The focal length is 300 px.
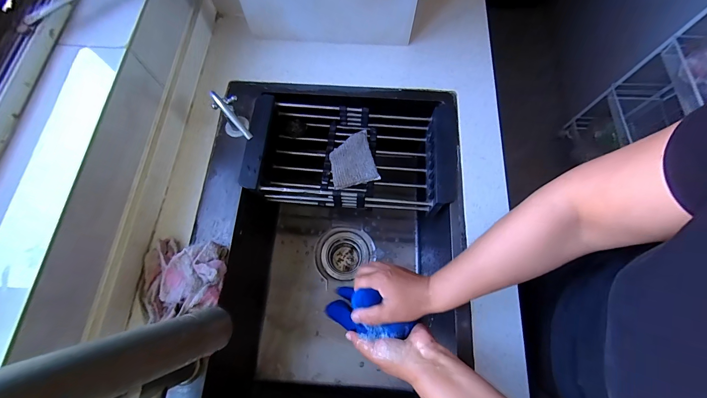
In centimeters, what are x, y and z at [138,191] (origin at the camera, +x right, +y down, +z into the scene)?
(-33.9, -1.2, 47.2)

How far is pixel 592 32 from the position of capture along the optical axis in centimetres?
145.2

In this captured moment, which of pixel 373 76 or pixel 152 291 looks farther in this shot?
pixel 373 76

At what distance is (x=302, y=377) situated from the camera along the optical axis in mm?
591

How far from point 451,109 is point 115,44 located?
561 millimetres

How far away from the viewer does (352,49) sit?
62.6cm

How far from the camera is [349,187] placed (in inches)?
23.69

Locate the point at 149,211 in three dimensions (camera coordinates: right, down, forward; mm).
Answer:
(-336, 21, 492)

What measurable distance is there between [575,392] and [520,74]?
1779 mm

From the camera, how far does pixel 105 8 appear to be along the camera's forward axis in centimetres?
45.5

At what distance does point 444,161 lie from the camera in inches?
21.42

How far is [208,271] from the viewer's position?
0.439 meters

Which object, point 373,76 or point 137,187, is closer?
point 137,187

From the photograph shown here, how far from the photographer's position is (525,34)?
5.237 ft

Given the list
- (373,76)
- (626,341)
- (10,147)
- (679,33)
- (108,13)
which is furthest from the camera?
(679,33)

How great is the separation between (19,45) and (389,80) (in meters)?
0.564

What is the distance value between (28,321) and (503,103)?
2021 mm

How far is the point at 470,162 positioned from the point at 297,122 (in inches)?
14.09

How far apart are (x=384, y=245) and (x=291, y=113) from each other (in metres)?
0.364

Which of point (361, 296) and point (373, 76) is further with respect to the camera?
point (373, 76)

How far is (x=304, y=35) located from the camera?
0.616 m

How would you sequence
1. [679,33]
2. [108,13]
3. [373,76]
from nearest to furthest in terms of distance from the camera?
[108,13] < [373,76] < [679,33]

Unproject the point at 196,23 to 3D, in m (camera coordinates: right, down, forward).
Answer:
(-0.315, -0.352, 0.601)
